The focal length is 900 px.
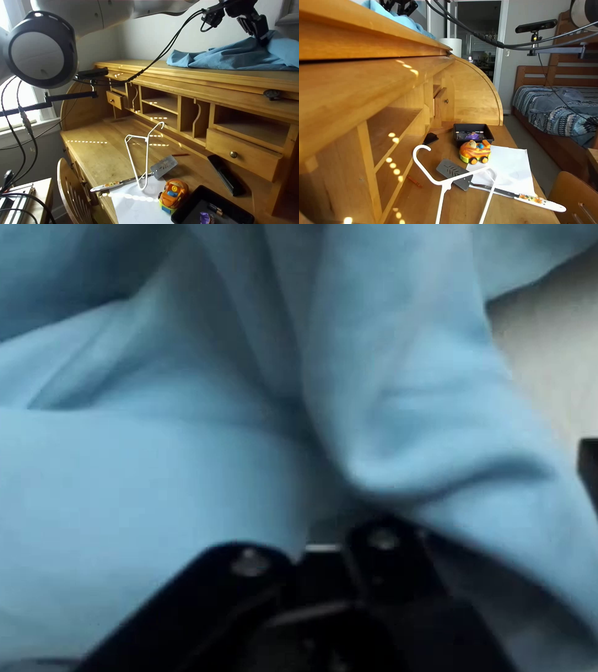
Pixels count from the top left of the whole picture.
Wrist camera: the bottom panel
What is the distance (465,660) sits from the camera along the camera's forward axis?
0.10 m

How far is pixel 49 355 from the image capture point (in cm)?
17.5

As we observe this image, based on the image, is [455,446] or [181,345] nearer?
[455,446]

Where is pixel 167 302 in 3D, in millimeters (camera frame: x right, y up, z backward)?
(-25, 28, -169)

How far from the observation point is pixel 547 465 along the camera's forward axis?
0.13 meters

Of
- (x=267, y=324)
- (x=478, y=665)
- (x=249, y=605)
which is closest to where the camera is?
(x=478, y=665)

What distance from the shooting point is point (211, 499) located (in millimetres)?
166

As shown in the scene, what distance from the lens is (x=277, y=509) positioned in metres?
0.17

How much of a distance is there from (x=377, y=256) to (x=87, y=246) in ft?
0.25

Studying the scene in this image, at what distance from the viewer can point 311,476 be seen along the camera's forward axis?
166mm

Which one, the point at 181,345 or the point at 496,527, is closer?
the point at 496,527

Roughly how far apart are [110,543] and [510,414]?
76 millimetres

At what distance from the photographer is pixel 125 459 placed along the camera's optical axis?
0.550 feet

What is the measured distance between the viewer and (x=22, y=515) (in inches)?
6.61

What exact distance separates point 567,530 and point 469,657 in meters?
0.05

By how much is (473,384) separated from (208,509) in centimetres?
5.5

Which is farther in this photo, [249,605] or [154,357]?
[154,357]

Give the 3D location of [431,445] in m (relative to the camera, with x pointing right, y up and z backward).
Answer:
(0.020, 0.000, -0.135)

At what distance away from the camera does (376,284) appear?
120 millimetres

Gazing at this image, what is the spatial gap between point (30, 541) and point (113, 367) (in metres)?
0.04

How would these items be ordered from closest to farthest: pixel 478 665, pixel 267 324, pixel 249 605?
pixel 478 665
pixel 249 605
pixel 267 324

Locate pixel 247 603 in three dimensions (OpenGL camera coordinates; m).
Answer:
(-0.006, -0.019, -0.114)

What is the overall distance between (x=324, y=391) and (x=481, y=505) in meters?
0.03
